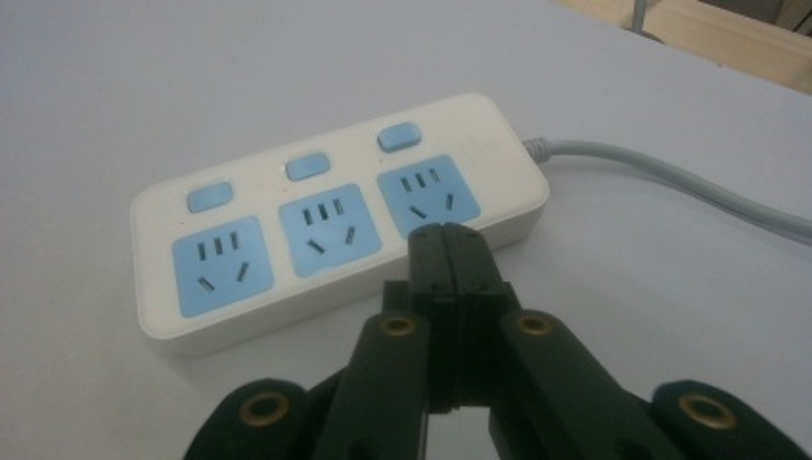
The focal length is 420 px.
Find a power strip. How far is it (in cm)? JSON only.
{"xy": [269, 234], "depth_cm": 16.4}
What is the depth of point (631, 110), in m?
0.240
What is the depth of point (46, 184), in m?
0.212
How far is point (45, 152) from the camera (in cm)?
22.2
